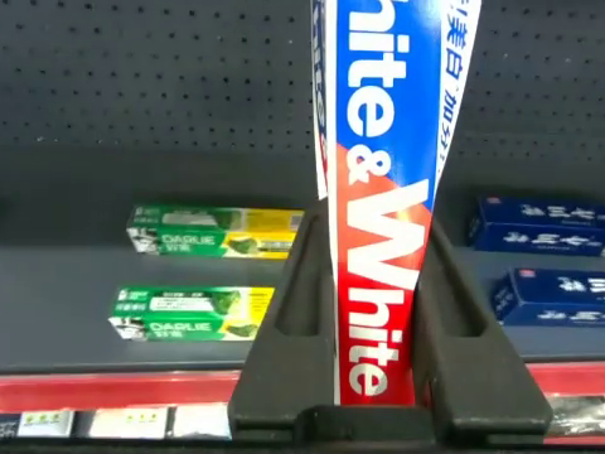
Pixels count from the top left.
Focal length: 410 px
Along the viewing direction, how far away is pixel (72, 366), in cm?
39.1 cm
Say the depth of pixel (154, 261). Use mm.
464 mm
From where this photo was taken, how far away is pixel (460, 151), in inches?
22.8 in
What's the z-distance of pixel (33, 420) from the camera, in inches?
28.2 in
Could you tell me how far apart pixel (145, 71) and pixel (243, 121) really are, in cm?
12.7 cm
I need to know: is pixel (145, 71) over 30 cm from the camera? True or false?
true
